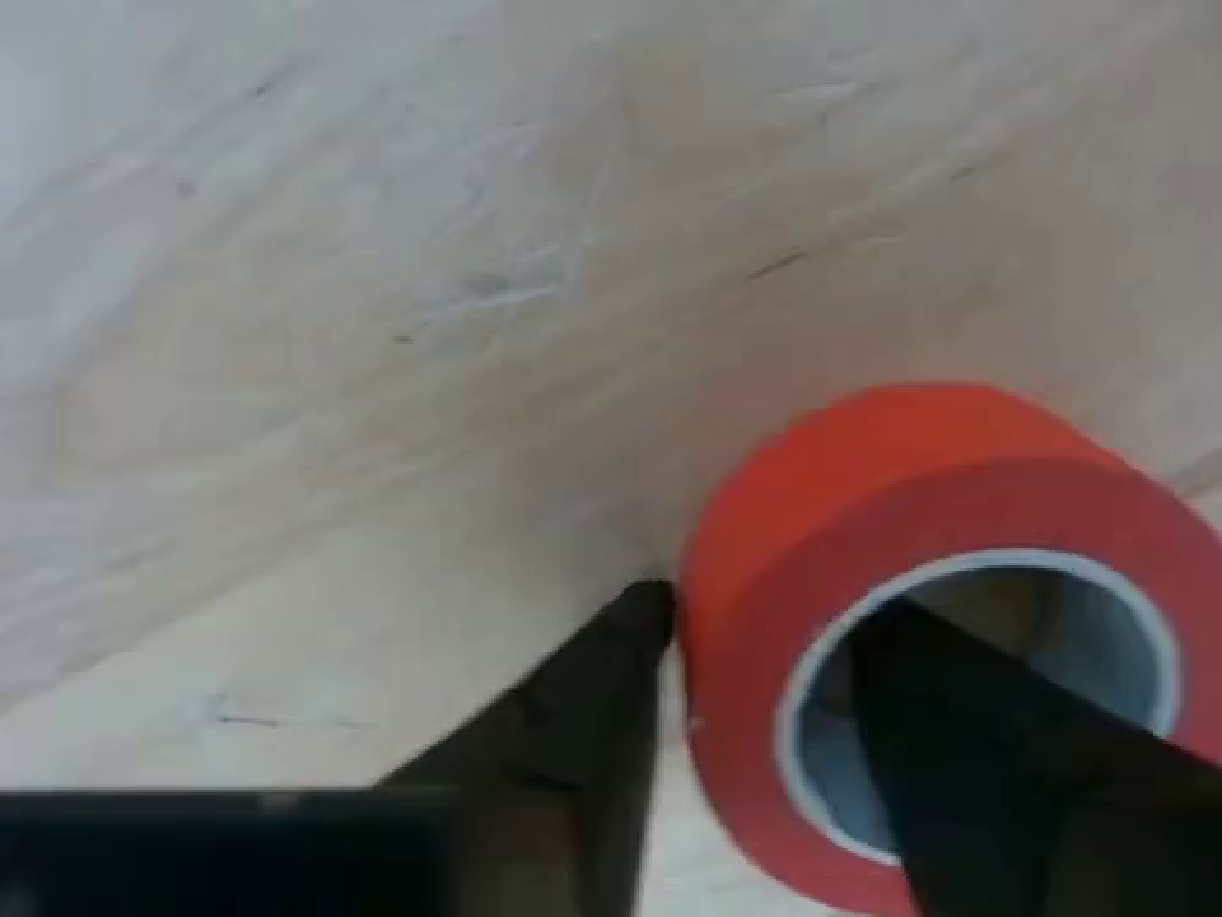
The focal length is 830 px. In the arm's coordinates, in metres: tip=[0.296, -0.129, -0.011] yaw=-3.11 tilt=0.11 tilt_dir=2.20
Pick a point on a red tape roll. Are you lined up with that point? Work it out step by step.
Red tape roll: at (968, 485)
Spot straight below the gripper: (747, 611)
Gap right in the picture: about 0.014 m
Gap up in the picture: about 0.033 m
Picture right, in the arm's axes = (cos(yaw), sin(yaw)) = (cos(-3.11), sin(-3.11)) = (-1.000, -0.032)
Picture up, in the arm's axes = (-sin(yaw), cos(yaw)) = (0.032, -1.000)
Move = gap right * picture right + gap up * picture up = 0.014 * (-1.000, -0.032) + 0.033 * (0.032, -1.000) = (-0.013, -0.033) m
Goal = tip + move = (0.296, -0.129) + (-0.013, -0.033) = (0.283, -0.162) m
Length of the move = sqrt((-0.013)^2 + (-0.033)^2) = 0.035 m
Lined up (within 0.02 m)? 0.035 >= 0.02, so no
